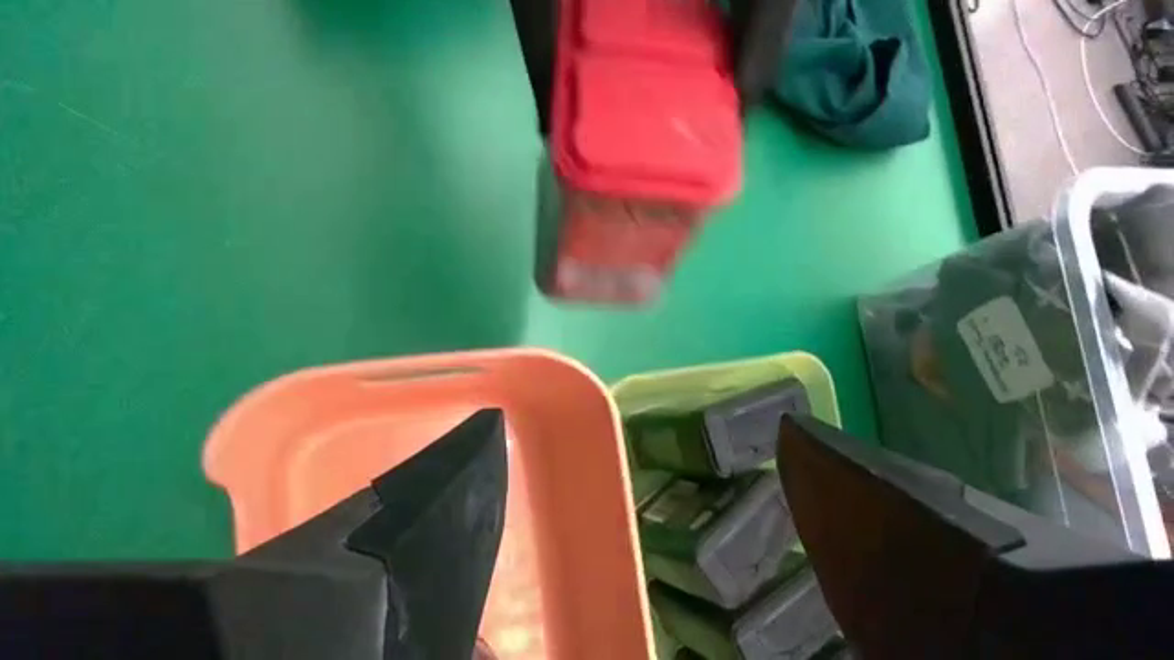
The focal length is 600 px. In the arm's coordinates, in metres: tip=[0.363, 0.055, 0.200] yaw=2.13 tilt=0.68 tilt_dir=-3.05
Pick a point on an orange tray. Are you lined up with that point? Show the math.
Orange tray: pixel (340, 420)
Where the gripper would land, going straight down: (475, 461)
Offset right in the image: about -0.063 m
Offset up in the image: about 0.016 m
Image right, in the arm's axes = (cos(yaw), sin(yaw)) = (cos(2.13), sin(2.13)) = (-0.531, 0.848)
Image up, in the arm's axes = (-sin(yaw), cos(yaw)) = (-0.848, -0.531)
Move = offset right * image right + offset up * image up = -0.063 * (-0.531, 0.848) + 0.016 * (-0.848, -0.531) = (0.020, -0.062) m
New position = tip + move = (0.363, 0.055) + (0.020, -0.062) = (0.383, -0.007) m
Distance to move = sqrt(0.020^2 + (-0.062)^2) = 0.065 m
Lined up (within 0.02 m)? 0.065 >= 0.02, so no
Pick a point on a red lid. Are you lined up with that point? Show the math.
Red lid: pixel (670, 28)
Where the gripper would land, going straight down: (475, 461)
Offset right in the image: about 0.018 m
Offset up in the image: about 0.109 m
Image right, in the arm's axes = (cos(yaw), sin(yaw)) = (cos(2.13), sin(2.13)) = (-0.531, 0.848)
Image up, in the arm's axes = (-sin(yaw), cos(yaw)) = (-0.848, -0.531)
Move = offset right * image right + offset up * image up = 0.018 * (-0.531, 0.848) + 0.109 * (-0.848, -0.531) = (-0.102, -0.043) m
New position = tip + move = (0.363, 0.055) + (-0.102, -0.043) = (0.261, 0.012) m
Distance to move = sqrt((-0.102)^2 + (-0.043)^2) = 0.111 m
Lined up (within 0.02 m)? 0.111 >= 0.02, so no
